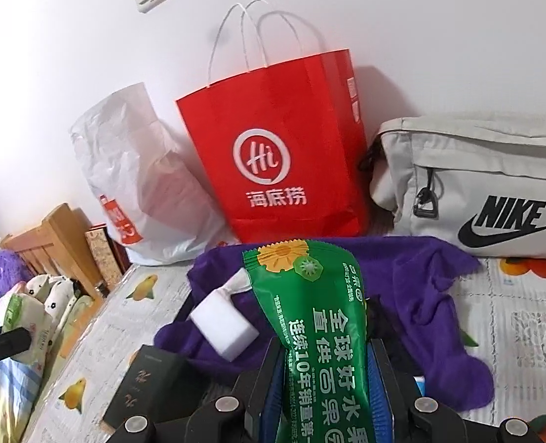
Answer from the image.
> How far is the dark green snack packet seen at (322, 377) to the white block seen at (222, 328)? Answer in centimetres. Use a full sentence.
Going straight from the dark green snack packet seen at (322, 377) to the white block seen at (222, 328) covers 26.4 cm.
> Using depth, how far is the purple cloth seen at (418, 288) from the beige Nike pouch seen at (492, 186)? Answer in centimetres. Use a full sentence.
Between the purple cloth seen at (418, 288) and the beige Nike pouch seen at (492, 186), the distance is 15.4 cm.
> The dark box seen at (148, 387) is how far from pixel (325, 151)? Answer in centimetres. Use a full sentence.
Pixel (325, 151) and the dark box seen at (148, 387) sit about 34.3 cm from each other.
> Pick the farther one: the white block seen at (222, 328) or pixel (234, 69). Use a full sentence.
Comparing the white block seen at (222, 328) with pixel (234, 69), the object at greater depth is pixel (234, 69).
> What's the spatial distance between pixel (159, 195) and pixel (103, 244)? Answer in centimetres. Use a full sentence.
The actual distance between pixel (159, 195) and pixel (103, 244) is close to 56.5 cm.
